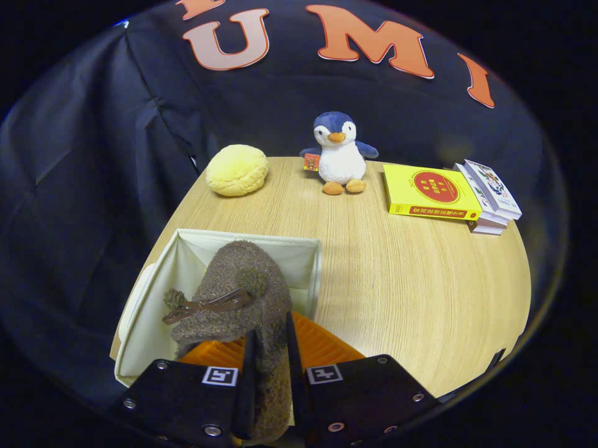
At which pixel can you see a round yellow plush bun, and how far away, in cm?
[237, 170], 45.5 cm

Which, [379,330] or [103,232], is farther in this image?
[103,232]

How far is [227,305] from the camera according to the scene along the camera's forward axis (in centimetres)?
12.0

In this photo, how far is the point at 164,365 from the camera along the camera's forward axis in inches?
2.02

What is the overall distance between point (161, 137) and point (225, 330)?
0.915m

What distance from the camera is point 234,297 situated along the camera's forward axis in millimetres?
127

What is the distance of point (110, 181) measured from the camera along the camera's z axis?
53.9 cm

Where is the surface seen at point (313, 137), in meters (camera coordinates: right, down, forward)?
(0.061, -0.348, 0.663)

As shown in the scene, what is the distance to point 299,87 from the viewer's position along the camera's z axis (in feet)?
1.654

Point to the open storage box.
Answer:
[189, 261]

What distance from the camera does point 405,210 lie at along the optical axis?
0.435 m

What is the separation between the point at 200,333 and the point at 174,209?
3.188 ft

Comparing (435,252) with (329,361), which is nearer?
(329,361)

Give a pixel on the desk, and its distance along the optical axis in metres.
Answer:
[401, 292], 0.331 metres

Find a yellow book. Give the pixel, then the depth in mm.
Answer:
(429, 191), 433 mm

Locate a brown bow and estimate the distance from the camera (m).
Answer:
(207,306), 0.118 m

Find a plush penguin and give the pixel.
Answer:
(337, 152)

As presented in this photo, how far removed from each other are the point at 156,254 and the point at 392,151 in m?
0.801

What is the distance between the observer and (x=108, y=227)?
554mm

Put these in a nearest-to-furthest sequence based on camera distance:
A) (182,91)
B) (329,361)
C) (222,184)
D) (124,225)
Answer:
(329,361)
(222,184)
(182,91)
(124,225)

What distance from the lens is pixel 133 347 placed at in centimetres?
13.8

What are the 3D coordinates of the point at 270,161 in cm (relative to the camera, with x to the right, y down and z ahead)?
(-8.9, -23.6, 63.6)

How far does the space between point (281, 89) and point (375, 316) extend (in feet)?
2.419
